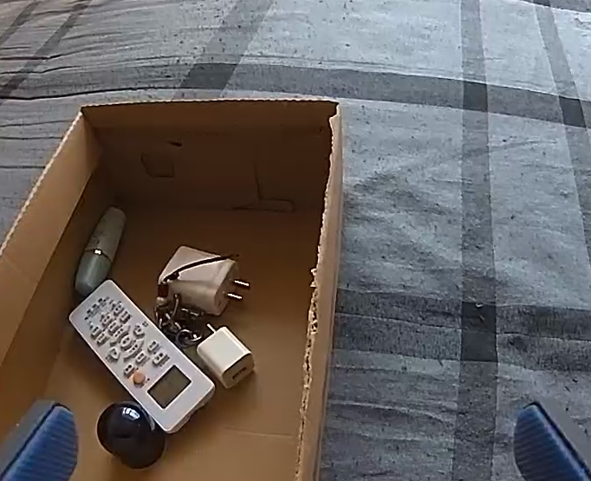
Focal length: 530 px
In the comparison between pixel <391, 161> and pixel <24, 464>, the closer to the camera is pixel <24, 464>.
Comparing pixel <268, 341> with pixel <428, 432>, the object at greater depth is pixel <268, 341>.
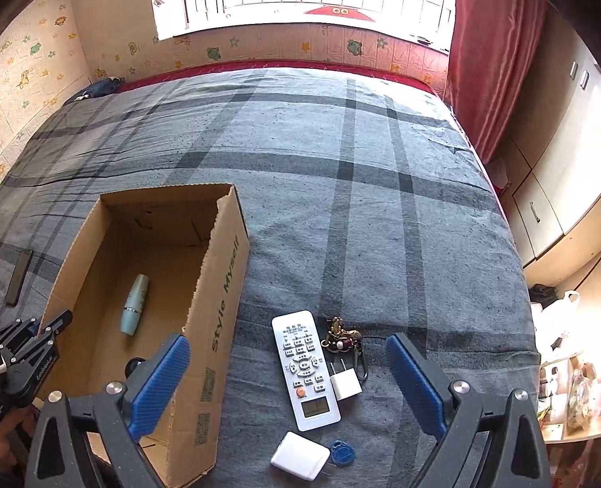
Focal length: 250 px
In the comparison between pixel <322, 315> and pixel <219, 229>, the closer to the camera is pixel <219, 229>.
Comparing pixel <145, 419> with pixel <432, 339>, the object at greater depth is pixel <432, 339>.
